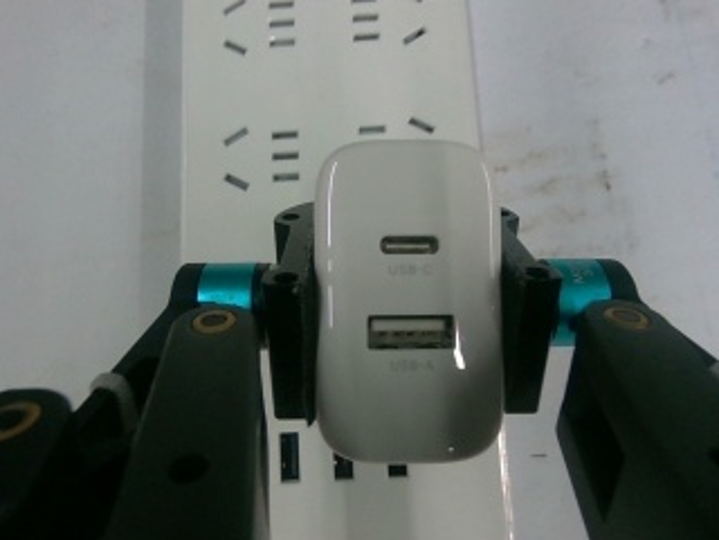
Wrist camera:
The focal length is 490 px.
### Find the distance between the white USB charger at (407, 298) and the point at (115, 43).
6.3 inches

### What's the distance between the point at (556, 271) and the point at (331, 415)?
1.9 inches

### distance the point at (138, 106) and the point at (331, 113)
3.2 inches

